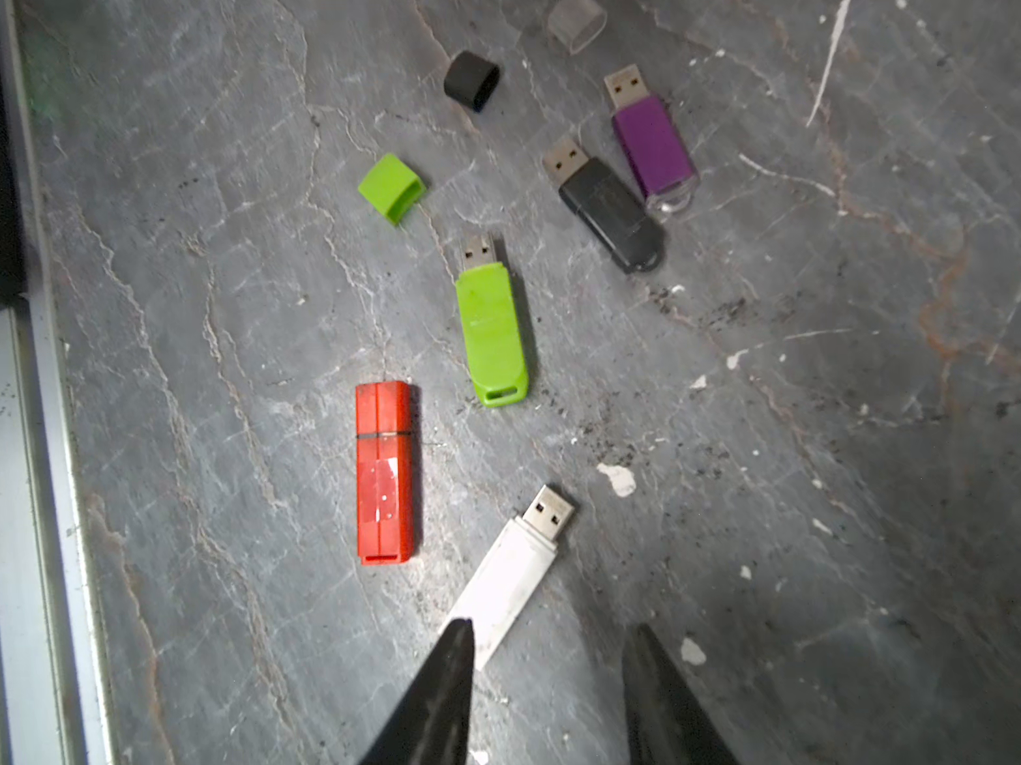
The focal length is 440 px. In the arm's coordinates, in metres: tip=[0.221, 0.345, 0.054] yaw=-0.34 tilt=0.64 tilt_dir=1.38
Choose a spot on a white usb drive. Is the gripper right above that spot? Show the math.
White usb drive: pixel (517, 560)
Going straight down, the gripper lands at: (571, 588)
Error right in the picture ≈ -0.017 m
Error up in the picture ≈ 0.008 m
Picture right, in the arm's axes = (cos(yaw), sin(yaw)) = (cos(-0.34), sin(-0.34)) = (0.943, -0.333)
Picture up, in the arm's axes = (-sin(yaw), cos(yaw)) = (0.333, 0.943)
Move = error right × picture right + error up × picture up = -0.017 × (0.943, -0.333) + 0.008 × (0.333, 0.943) = (-0.013, 0.013) m
Target = tip + move = (0.221, 0.345) + (-0.013, 0.013) = (0.208, 0.358) m
Length of the move = √((-0.013)² + 0.013²) = 0.018 m
Lined up (within 0.02 m)? 0.018 < 0.02, so yes
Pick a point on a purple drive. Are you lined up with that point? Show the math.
Purple drive: pixel (648, 137)
Going straight down, the gripper lands at: (571, 588)
Error right in the picture ≈ 0.027 m
Error up in the picture ≈ 0.138 m
Picture right, in the arm's axes = (cos(yaw), sin(yaw)) = (cos(-0.34), sin(-0.34)) = (0.943, -0.333)
Picture up, in the arm's axes = (-sin(yaw), cos(yaw)) = (0.333, 0.943)
Move = error right × picture right + error up × picture up = 0.027 × (0.943, -0.333) + 0.138 × (0.333, 0.943) = (0.071, 0.121) m
Target = tip + move = (0.221, 0.345) + (0.071, 0.121) = (0.292, 0.466) m
Length of the move = √(0.071² + 0.121²) = 0.140 m
Lined up (within 0.02 m)? 0.140 ≥ 0.02, so no
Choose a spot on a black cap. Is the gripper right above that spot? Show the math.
Black cap: pixel (469, 83)
Going straight down, the gripper lands at: (571, 588)
Error right in the picture ≈ -0.037 m
Error up in the picture ≈ 0.164 m
Picture right, in the arm's axes = (cos(yaw), sin(yaw)) = (cos(-0.34), sin(-0.34)) = (0.943, -0.333)
Picture up, in the arm's axes = (-sin(yaw), cos(yaw)) = (0.333, 0.943)
Move = error right × picture right + error up × picture up = -0.037 × (0.943, -0.333) + 0.164 × (0.333, 0.943) = (0.020, 0.167) m
Target = tip + move = (0.221, 0.345) + (0.020, 0.167) = (0.241, 0.512) m
Length of the move = √(0.020² + 0.167²) = 0.168 m
Lined up (within 0.02 m)? 0.168 ≥ 0.02, so no
